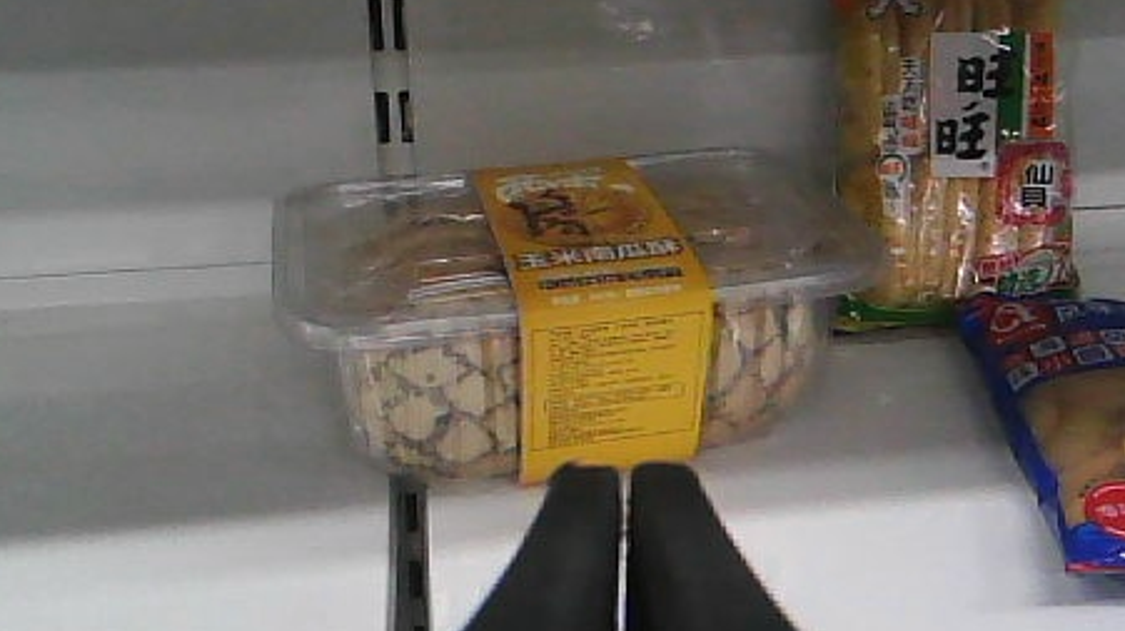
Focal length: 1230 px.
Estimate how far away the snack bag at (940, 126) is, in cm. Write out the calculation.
Physical size ≈ 10.7 cm
Edges: (838, 128), (1058, 124)
Size in the image = √((1058 − 838)² + (128 − 124)²) = 220 px
Distance = focal length × physical size / size in the image = 1230 × 10.7 / 220 = 59.8 cm
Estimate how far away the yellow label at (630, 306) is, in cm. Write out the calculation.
Physical size ≈ 7.6 cm
Edges: (520, 324), (712, 293)
Size in the image = √((712 − 520)² + (324 − 293)²) = 194 px
Distance = focal length × physical size / size in the image = 1230 × 7.6 / 194 = 48.2 cm
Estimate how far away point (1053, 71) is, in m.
0.609
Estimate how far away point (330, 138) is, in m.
0.632
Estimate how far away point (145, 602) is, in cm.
43.3
